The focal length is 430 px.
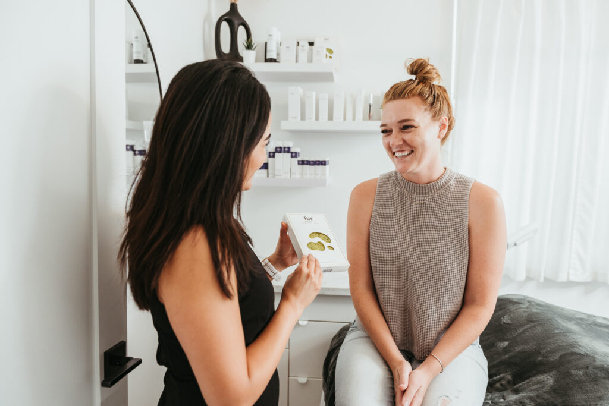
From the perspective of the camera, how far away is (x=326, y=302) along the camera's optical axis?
2127 mm

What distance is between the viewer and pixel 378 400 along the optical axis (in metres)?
1.27

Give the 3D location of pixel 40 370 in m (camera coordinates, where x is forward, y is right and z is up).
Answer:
(0.82, -0.51, -0.32)

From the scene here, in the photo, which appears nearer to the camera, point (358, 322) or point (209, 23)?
point (358, 322)

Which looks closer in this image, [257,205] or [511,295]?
[511,295]

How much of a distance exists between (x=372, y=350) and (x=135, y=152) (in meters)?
1.00

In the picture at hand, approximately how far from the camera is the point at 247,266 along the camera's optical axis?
0.87 metres

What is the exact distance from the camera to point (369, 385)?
50.8 inches

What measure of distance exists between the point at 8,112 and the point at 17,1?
0.63 feet

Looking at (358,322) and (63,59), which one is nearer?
(63,59)

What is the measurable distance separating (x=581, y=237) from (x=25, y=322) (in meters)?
2.52

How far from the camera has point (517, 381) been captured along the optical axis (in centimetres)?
151

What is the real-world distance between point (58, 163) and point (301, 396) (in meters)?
1.77

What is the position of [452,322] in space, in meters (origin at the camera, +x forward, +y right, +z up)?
(1.45, 0.50, -0.40)

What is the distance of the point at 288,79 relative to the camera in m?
2.49

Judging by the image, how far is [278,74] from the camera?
2400 millimetres

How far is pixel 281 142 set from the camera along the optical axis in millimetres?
2369

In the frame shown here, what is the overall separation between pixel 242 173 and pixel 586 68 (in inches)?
87.5

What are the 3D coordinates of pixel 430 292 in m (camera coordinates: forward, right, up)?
(1.43, 0.42, -0.30)

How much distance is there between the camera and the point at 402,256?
1.48 m

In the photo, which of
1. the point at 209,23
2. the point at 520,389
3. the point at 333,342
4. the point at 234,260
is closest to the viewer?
the point at 234,260

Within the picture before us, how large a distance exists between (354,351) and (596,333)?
3.35 feet

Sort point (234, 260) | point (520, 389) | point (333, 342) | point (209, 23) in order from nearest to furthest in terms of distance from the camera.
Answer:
point (234, 260)
point (520, 389)
point (333, 342)
point (209, 23)
